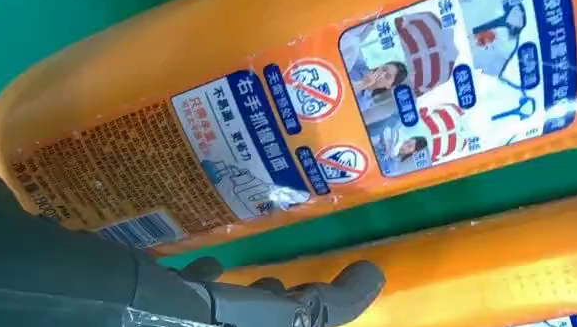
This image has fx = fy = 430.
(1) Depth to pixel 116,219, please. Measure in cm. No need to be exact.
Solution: I'd estimate 14 cm.
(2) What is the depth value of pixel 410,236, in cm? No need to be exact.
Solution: 22 cm, roughly.
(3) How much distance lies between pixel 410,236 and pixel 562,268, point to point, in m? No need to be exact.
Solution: Around 0.06 m, point to point.
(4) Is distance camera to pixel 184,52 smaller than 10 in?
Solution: yep
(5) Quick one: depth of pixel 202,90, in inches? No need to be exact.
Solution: It's about 5 in away.
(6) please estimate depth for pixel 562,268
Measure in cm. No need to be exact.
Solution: Looks like 17 cm.
